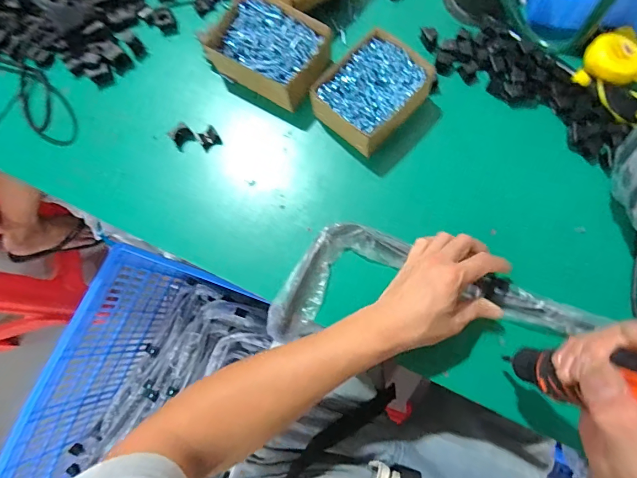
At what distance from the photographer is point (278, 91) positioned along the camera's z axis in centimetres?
47.1

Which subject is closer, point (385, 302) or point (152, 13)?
point (385, 302)

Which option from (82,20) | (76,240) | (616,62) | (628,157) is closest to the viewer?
(628,157)

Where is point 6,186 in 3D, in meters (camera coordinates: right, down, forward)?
(-0.723, -0.122, 0.929)

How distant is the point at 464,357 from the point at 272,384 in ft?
0.703

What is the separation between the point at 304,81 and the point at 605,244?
41.9cm

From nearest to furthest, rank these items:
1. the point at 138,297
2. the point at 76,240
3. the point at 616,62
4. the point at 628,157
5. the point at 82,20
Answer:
the point at 628,157
the point at 616,62
the point at 82,20
the point at 138,297
the point at 76,240

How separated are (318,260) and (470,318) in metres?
0.179

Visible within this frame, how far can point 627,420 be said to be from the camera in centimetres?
18.3

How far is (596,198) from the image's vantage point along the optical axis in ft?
1.400

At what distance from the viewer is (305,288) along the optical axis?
1.408 ft

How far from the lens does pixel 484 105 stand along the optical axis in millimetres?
475

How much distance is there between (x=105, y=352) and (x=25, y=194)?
43.7 centimetres

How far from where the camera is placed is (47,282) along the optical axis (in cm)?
119.2

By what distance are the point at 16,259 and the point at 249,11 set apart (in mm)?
1079

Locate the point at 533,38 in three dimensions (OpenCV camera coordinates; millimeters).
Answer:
(288, -268, 468)

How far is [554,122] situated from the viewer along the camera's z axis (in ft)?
1.479

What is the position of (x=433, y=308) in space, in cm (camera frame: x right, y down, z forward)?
(11.4, 6.8, 35.0)

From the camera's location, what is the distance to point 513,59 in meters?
0.459

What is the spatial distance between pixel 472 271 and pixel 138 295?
2.891 ft

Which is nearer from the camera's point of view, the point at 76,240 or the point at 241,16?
the point at 241,16

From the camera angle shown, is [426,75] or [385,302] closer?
[385,302]

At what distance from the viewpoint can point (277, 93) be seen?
475mm
